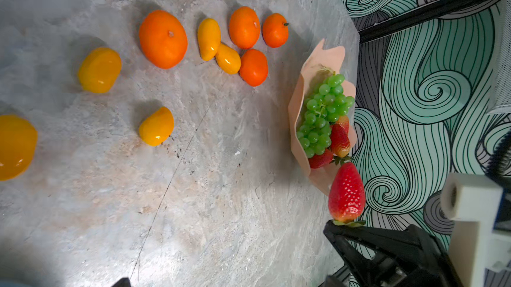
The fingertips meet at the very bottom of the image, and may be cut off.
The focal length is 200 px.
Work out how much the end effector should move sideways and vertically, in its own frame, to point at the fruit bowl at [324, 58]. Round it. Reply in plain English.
The alignment correction needed for the fruit bowl at [324, 58] in the gripper frame is 17 centimeters to the right and 9 centimeters up.
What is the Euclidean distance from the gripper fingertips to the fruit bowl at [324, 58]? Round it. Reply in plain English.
The distance from the fingertips to the fruit bowl is 39 centimeters.
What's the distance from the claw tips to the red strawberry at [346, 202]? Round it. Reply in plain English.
From the end effector fingertips to the red strawberry at [346, 202] it is 15 centimeters.
